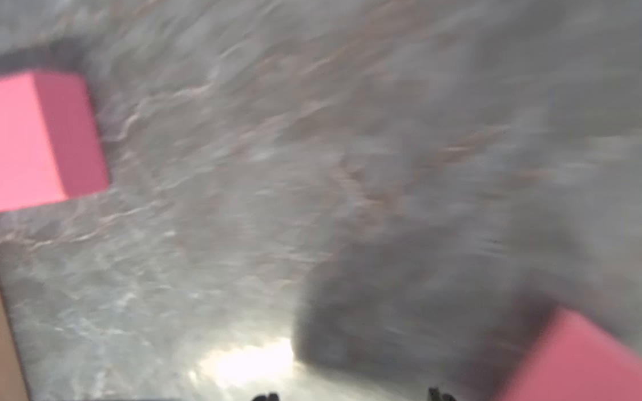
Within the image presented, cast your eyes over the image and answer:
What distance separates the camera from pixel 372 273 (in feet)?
0.326

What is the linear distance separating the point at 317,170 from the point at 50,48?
7.5 centimetres

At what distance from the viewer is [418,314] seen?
0.324 feet

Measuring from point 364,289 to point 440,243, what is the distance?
0.075ft

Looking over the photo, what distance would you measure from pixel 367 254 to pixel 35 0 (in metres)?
0.103

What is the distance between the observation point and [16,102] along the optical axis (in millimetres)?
92

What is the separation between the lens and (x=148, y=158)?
4.14 inches

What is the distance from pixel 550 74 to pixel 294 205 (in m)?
0.066

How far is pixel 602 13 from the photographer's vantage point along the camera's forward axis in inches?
3.11

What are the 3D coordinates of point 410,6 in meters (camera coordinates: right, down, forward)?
(0.021, -0.041, 0.086)

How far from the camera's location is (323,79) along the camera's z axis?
9.3 centimetres

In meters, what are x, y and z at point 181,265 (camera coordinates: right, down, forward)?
(-0.038, 0.017, 0.109)

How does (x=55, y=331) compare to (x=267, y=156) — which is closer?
(x=267, y=156)

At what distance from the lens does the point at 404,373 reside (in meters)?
0.103

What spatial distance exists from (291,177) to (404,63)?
37 millimetres

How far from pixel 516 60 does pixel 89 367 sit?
14.3 centimetres

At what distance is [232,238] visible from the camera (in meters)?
0.105

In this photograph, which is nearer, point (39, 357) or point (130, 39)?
point (130, 39)

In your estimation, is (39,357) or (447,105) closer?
(447,105)

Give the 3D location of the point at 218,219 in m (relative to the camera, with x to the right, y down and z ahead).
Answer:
(-0.027, 0.005, 0.105)

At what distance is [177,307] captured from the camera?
11.2 cm
